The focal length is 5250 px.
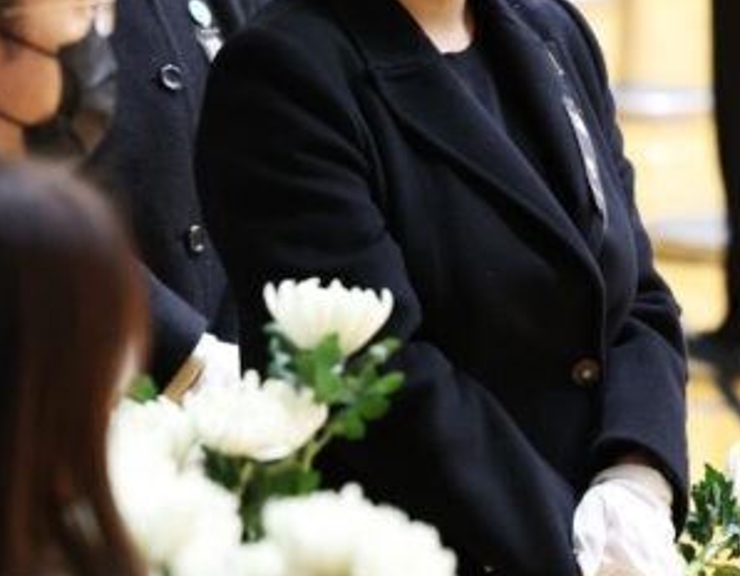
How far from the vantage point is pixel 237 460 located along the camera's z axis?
3.79 metres

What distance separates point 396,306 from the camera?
184 inches

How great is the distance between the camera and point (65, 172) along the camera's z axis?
3.03 m

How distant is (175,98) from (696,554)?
963mm

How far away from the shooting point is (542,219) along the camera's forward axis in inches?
190

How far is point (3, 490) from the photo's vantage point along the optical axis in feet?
9.24

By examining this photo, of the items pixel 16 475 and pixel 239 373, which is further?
pixel 239 373

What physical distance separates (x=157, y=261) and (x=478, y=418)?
1011 mm

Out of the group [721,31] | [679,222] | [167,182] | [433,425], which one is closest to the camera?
[433,425]

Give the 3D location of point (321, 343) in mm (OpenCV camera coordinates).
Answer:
(-34, 40, 3731)

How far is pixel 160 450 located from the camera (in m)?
3.64

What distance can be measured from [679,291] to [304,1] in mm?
7056

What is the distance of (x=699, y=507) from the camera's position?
499 centimetres

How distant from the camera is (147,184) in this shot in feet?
18.4

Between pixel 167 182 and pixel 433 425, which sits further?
pixel 167 182

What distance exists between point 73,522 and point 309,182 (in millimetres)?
1732

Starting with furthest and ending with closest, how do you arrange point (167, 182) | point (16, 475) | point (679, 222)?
point (679, 222)
point (167, 182)
point (16, 475)

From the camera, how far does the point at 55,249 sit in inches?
112

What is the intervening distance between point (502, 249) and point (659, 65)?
11253mm

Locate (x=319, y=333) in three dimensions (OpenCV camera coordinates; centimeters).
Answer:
(-4, 3, 376)

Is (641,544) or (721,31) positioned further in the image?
(721,31)

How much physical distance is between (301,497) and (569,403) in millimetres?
1439

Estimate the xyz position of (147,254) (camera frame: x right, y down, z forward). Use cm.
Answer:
(-24, -4, 567)
